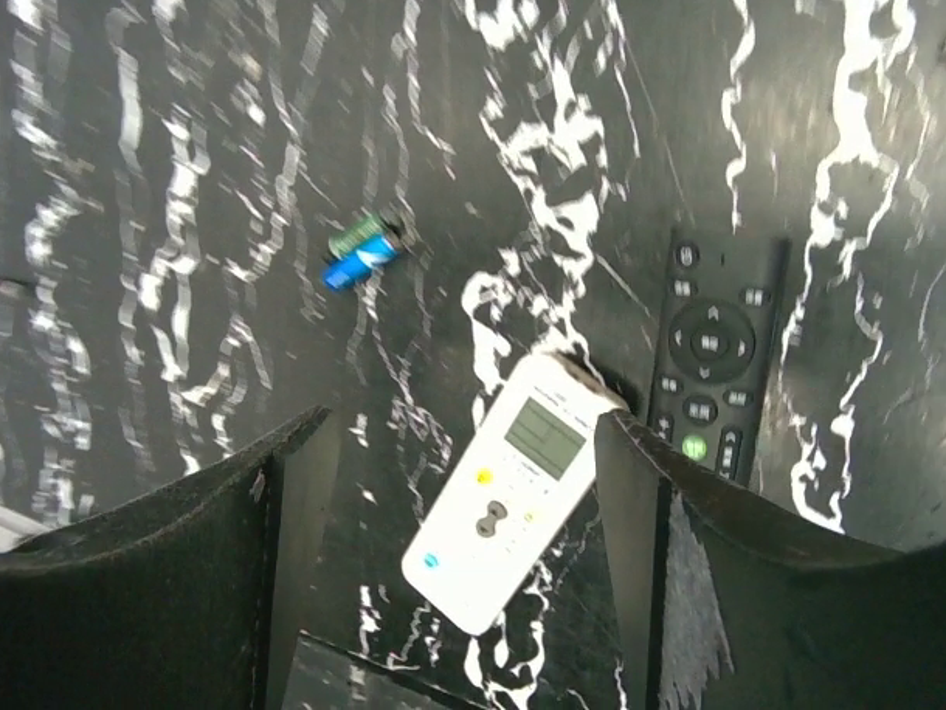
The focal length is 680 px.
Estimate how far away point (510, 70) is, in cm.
26.8
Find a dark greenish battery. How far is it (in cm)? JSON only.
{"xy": [374, 222], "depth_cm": 29.9}
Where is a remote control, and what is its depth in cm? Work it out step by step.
Pixel: (717, 338)
Opposite edges: (657, 349), (770, 363)
Size in the image = √((770 − 657)² + (363 − 349)²) = 114 px
Actual size ≈ 3.9 cm
Depth = focal length × actual size / size in the image = 680 × 3.9 / 114 = 23.3 cm
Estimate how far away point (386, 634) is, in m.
0.35
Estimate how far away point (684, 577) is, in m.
0.08
